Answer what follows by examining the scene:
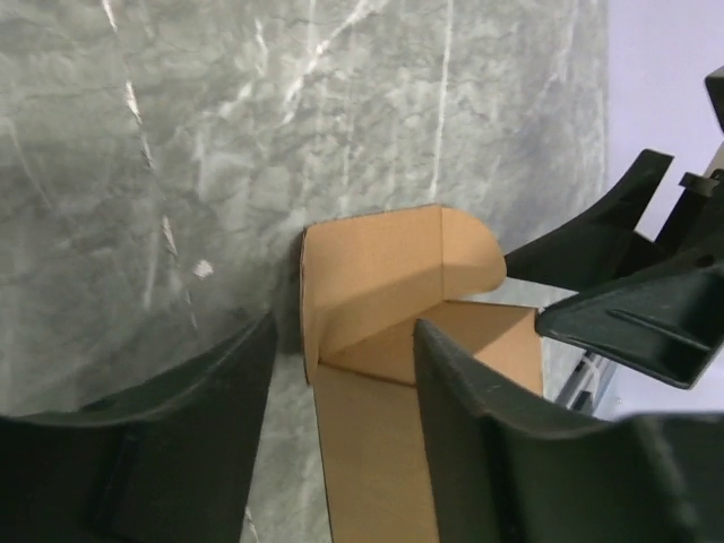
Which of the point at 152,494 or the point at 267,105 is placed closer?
the point at 152,494

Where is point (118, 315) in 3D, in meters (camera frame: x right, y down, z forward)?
(-0.073, 0.012, 0.132)

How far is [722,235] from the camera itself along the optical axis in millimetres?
202

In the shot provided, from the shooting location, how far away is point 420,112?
0.799ft

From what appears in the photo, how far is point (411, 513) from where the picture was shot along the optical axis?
181 millimetres

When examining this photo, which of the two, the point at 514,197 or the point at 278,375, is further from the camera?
the point at 514,197

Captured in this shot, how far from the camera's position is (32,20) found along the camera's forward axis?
0.112 m

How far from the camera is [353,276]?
0.207m

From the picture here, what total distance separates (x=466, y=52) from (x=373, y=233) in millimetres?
148

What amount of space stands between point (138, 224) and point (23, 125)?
3.7 cm

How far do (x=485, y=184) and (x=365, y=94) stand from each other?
133mm

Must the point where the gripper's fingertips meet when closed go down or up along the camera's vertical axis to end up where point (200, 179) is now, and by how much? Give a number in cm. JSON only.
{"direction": "up", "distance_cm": 5.0}

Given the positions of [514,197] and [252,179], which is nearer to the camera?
[252,179]

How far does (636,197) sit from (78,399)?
305 millimetres

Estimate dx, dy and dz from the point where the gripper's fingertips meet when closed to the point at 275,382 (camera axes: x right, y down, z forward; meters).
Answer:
(-0.029, 0.026, 0.030)

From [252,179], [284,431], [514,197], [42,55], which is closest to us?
[42,55]

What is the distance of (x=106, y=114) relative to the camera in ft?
0.413

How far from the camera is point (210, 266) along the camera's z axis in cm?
15.4

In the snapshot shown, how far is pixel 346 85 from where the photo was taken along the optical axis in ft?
0.652

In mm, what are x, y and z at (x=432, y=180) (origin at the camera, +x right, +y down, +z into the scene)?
(42, -54, 257)

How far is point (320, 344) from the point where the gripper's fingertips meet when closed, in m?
0.047

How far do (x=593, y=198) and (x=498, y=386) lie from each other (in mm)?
521

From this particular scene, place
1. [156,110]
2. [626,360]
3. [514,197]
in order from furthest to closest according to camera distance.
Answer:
[514,197] → [626,360] → [156,110]

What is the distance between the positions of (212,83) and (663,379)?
245mm

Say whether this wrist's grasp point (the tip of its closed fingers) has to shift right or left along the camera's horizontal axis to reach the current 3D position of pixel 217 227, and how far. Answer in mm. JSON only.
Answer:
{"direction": "left", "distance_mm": 44}

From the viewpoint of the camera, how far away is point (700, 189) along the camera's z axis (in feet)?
0.835

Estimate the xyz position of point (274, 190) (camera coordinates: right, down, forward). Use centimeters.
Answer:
(-3.4, -3.3, 17.3)
